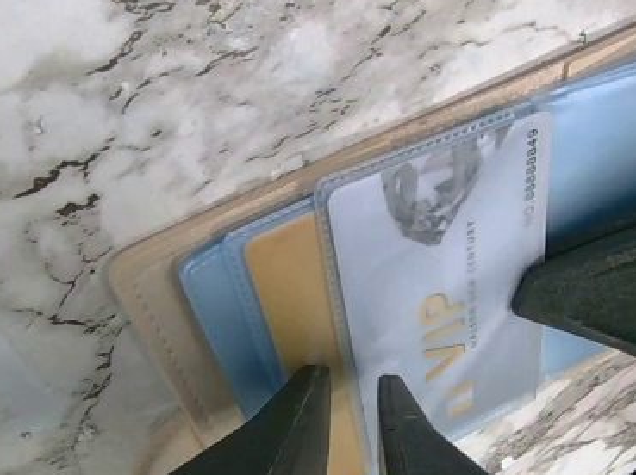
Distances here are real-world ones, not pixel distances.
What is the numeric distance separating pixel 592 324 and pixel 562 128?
51 millimetres

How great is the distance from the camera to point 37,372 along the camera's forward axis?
12.7cm

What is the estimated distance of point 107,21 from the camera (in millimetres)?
105

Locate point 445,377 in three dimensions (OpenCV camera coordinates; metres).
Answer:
(0.033, 0.036, 0.171)

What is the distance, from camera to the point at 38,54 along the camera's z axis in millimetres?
103

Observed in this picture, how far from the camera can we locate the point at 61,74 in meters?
0.106

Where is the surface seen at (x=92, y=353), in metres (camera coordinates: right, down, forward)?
(-0.043, 0.022, 0.130)

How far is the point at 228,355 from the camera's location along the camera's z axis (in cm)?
14.1

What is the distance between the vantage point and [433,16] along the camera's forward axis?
128 mm

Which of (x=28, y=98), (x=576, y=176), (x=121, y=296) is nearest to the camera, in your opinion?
(x=28, y=98)

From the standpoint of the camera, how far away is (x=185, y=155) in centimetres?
12.0

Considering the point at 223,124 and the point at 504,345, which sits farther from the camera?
the point at 504,345

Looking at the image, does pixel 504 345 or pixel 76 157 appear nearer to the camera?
pixel 76 157

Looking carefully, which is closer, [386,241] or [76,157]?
[76,157]

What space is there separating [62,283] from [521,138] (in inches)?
3.73

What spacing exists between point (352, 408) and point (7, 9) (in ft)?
0.358

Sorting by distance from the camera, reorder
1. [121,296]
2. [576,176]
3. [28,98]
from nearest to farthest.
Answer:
[28,98], [121,296], [576,176]

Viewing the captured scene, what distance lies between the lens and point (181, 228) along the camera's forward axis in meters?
0.125

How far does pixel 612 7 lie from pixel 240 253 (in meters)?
0.097

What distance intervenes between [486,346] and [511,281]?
20 mm

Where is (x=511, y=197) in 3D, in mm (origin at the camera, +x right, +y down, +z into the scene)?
(43, -9, 149)

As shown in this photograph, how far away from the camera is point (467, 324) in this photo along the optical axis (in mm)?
164

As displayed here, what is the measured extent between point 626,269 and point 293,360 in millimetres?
81
